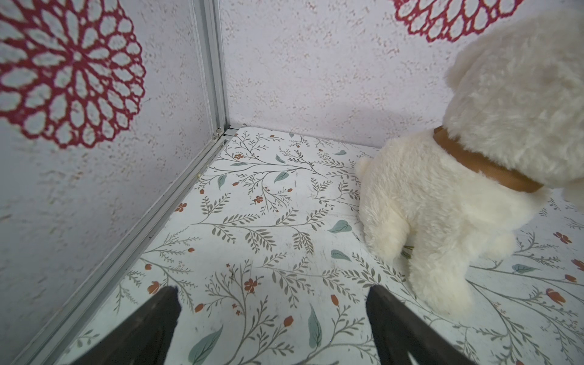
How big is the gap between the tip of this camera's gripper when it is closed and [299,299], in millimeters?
117

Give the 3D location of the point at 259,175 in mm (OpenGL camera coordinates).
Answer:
(-30, 7, -323)

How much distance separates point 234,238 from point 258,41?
33.3 centimetres

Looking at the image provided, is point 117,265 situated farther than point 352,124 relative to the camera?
No

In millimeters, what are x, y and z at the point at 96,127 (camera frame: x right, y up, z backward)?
(-205, 57, -231)

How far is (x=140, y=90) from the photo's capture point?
10.93 inches

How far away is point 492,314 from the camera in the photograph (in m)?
0.19

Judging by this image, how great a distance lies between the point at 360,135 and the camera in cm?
42.5

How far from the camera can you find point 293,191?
30.2cm

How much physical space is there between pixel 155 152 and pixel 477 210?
38.9 cm

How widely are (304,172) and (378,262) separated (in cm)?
16.1

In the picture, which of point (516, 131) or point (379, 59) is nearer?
point (516, 131)

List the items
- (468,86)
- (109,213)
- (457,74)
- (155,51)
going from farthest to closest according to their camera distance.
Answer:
(155,51)
(109,213)
(457,74)
(468,86)

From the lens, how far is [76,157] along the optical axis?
21.6 cm

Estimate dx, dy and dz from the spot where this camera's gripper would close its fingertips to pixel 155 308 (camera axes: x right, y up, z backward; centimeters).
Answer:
(-4.7, 0.5, 1.8)

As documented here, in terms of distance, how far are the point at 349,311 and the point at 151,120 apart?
34.2cm

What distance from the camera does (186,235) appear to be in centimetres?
24.2

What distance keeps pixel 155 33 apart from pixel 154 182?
0.663 feet

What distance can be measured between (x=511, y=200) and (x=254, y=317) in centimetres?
22.3

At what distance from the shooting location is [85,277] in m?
0.24

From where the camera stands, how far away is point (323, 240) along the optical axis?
0.24 meters

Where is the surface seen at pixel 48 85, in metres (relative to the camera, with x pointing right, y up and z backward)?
(-0.208, 0.082, -0.185)

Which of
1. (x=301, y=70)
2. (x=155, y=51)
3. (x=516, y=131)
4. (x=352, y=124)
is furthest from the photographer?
(x=352, y=124)

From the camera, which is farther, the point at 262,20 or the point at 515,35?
the point at 262,20

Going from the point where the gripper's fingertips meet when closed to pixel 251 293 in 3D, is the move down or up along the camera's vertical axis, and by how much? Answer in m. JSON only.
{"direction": "down", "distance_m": 0.052}

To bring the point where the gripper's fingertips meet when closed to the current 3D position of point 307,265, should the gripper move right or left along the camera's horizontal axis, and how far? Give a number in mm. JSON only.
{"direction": "right", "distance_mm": 32}

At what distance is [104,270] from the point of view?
244 millimetres
